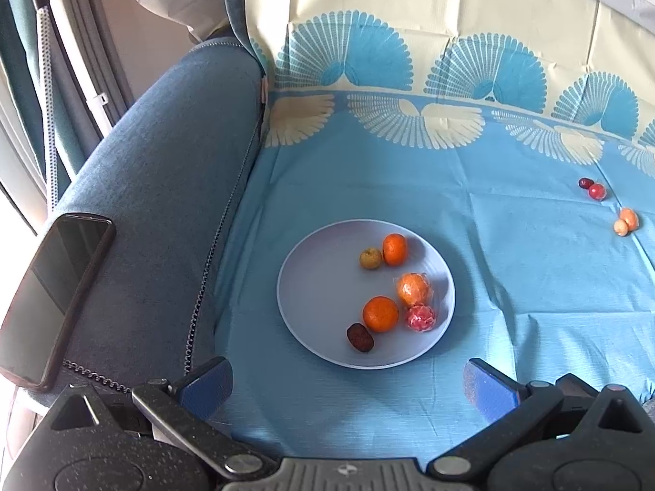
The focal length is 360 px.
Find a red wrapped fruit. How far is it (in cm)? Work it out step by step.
Pixel: (420, 318)
Edges: (413, 330), (427, 305)
Span in the image = sqrt((427 - 413)^2 + (330 - 305)^2) = 29 px
Real span ≈ 3.0 cm
Depth = focal length * real span / span in the image = 360 * 3.0 / 29 = 37.2 cm
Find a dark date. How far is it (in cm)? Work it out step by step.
Pixel: (359, 337)
Edges: (350, 326), (369, 351)
Span in the image = sqrt((369 - 350)^2 + (351 - 326)^2) = 31 px
Real span ≈ 3.2 cm
Depth = focal length * real span / span in the image = 360 * 3.2 / 31 = 37.2 cm
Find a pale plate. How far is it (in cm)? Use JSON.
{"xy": [313, 338], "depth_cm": 35.6}
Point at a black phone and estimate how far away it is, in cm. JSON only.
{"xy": [51, 300], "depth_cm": 20.6}
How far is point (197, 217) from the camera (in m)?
0.365
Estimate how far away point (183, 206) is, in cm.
34.4
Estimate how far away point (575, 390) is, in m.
0.096
